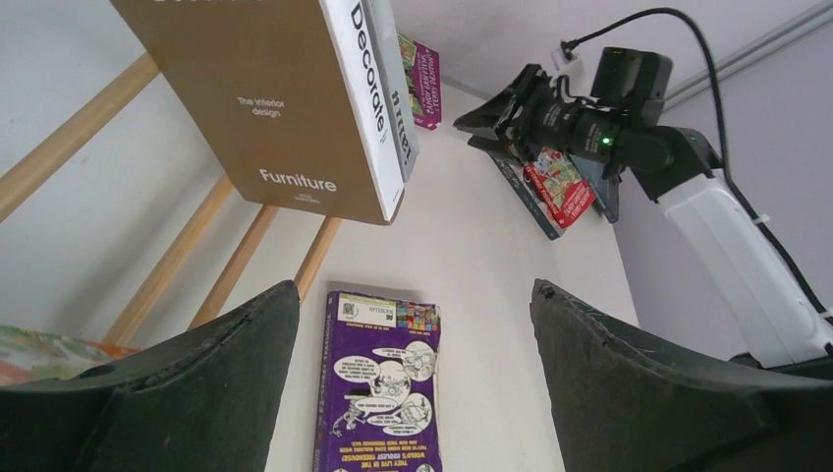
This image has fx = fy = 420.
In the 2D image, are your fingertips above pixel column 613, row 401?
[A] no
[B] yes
B
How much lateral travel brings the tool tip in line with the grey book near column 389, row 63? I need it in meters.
Left 0.020 m
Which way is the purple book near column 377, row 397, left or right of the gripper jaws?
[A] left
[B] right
A
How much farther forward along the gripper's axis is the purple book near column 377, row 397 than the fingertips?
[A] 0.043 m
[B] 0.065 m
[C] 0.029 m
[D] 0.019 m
B
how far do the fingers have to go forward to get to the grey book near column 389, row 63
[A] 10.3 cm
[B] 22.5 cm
B
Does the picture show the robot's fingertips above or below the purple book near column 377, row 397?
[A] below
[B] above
B
